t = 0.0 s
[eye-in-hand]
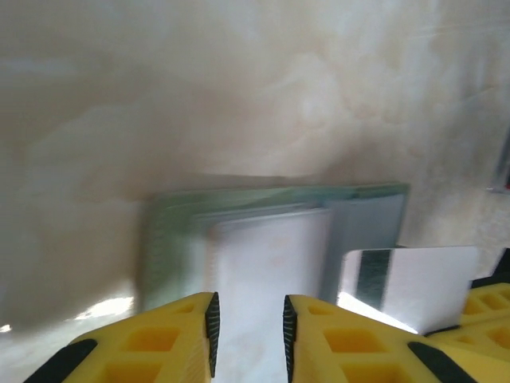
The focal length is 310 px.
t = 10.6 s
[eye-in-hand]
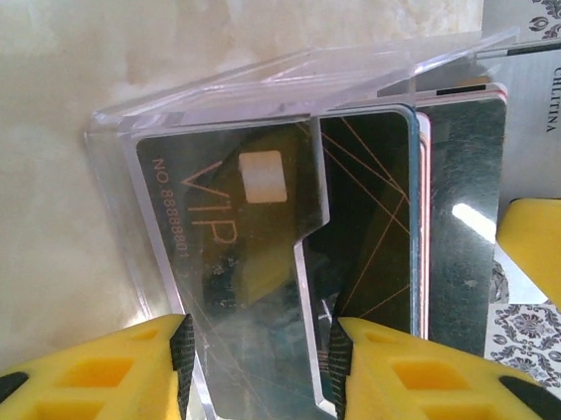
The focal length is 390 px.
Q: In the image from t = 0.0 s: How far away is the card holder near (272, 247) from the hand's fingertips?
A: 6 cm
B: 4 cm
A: B
